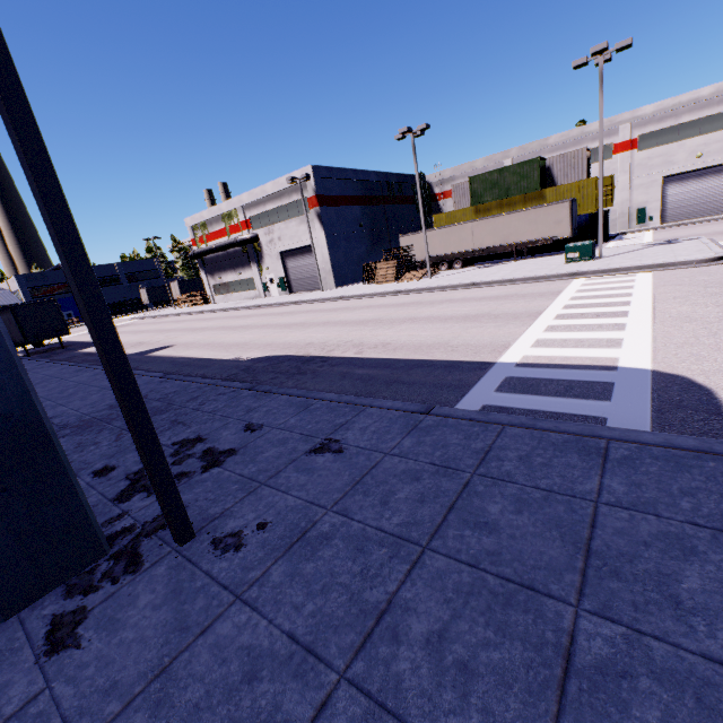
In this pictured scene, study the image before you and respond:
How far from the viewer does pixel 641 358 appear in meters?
7.25

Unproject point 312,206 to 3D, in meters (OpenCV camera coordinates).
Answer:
(-4.54, -14.34, 33.38)

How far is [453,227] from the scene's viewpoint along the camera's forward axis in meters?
33.2

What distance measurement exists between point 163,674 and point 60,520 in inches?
82.9

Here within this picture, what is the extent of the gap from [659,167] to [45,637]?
162 ft

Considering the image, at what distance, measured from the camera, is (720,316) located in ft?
28.6

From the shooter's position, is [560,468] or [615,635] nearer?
[615,635]

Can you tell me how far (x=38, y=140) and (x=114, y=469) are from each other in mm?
5161

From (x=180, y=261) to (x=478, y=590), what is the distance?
89.1 m

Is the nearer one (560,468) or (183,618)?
(183,618)

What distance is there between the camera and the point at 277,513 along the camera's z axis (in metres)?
4.31

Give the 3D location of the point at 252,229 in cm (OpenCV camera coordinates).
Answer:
(-1196, -1444, 3966)

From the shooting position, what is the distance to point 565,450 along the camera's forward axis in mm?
4457

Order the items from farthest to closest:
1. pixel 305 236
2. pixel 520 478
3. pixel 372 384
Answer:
pixel 305 236, pixel 372 384, pixel 520 478

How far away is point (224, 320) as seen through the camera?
2838 centimetres

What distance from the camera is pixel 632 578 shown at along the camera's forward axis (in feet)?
9.14

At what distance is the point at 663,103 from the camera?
3319 centimetres

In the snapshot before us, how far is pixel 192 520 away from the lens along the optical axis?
449 cm

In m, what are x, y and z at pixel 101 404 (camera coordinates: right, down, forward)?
(-7.45, 1.24, 10.34)

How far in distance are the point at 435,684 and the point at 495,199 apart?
1514 inches

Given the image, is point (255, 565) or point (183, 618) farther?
point (255, 565)

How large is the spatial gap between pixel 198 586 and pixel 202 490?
5.79 feet

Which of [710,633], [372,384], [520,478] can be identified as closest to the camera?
[710,633]
